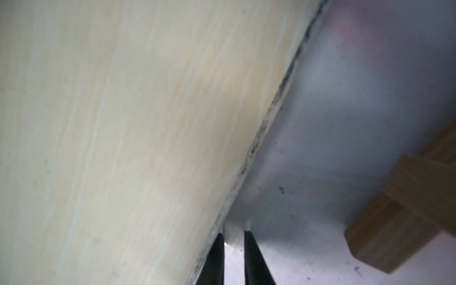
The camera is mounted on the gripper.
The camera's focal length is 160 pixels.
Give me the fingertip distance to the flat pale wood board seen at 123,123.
Approximately 82 millimeters
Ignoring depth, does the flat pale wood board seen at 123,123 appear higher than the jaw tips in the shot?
Yes
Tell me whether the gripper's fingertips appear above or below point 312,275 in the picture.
Above
